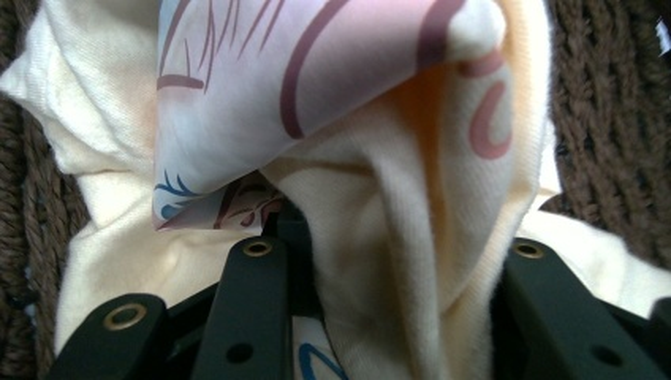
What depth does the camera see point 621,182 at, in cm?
approximately 14.1 cm
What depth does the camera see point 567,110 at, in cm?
approximately 14.5 cm
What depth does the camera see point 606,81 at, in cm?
approximately 14.6 cm
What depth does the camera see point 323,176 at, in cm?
approximately 6.9 cm
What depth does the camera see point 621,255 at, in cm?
approximately 13.6 cm
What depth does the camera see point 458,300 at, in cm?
approximately 6.6 cm
